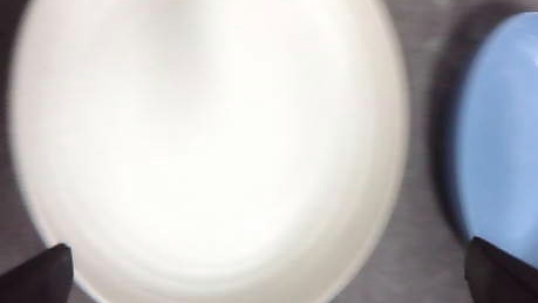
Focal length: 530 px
To grasp the white plate at x=211, y=109, the jaws have to slide left.
To reach the blue plate at x=529, y=139, the hand has to go right.
The white plate at x=211, y=109 lies ahead of the gripper tips, along the gripper axis, by 13.8 cm.
For the fingertips to be even with the blue plate at x=529, y=139, the arm must advance 27.9 cm.
